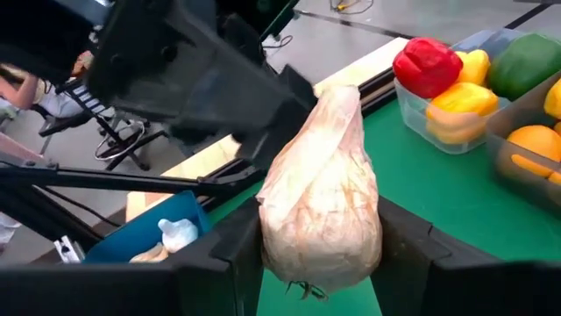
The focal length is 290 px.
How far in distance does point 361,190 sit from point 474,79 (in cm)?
42.9

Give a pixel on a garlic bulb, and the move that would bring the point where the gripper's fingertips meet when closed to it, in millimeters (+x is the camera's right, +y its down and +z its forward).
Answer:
(322,204), offset (1, -5, -28)

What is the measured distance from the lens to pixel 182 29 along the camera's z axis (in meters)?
0.108

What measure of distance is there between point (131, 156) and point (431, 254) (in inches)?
105.40

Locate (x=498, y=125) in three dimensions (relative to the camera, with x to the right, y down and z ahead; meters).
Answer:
(0.264, -0.040, 0.339)

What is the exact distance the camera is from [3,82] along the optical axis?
5.198 feet

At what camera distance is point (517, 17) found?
2.045 metres

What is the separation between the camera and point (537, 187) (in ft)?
1.017

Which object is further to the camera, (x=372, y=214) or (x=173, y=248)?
(x=173, y=248)

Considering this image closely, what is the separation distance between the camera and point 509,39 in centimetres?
42.4

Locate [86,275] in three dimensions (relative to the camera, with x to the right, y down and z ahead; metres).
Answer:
(-0.024, 0.015, 0.035)

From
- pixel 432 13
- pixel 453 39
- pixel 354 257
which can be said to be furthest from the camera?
pixel 432 13

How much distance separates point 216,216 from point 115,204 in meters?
1.962

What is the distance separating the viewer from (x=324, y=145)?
0.301ft

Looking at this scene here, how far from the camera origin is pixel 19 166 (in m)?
0.349

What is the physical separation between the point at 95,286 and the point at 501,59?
1.657 ft

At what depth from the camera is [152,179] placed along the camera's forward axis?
1.425 ft

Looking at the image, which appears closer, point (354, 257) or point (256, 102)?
point (354, 257)
